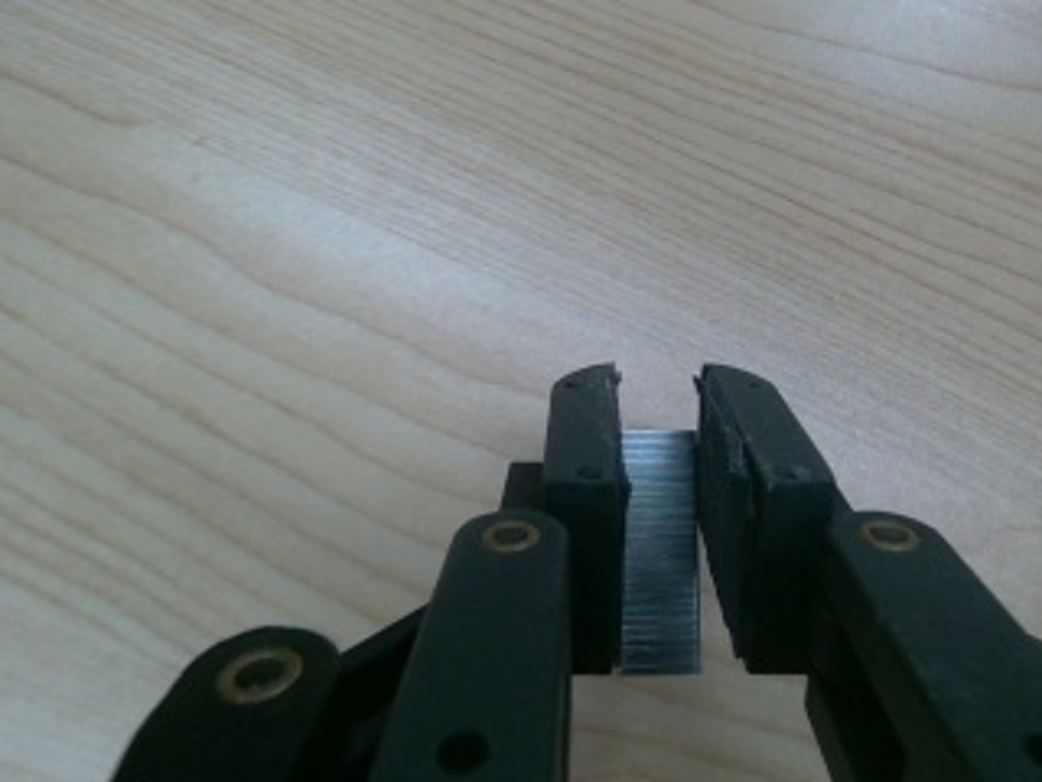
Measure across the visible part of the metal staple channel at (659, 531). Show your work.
Physical span ≈ 3.2 cm
Edge pixels: (659, 431), (659, 672)
Apparent span = 672 - 431 = 241 px
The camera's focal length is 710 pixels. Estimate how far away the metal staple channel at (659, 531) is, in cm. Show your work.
Depth = focal length · physical span / apparent span = 710 · 3.2 / 241 = 9.4 cm
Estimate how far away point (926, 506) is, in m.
0.13
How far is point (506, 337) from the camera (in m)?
0.13
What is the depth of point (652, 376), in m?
0.13
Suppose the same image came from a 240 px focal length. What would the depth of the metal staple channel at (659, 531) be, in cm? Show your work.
Depth = focal length · physical span / apparent span = 240 · 3.2 / 241 = 3.2 cm
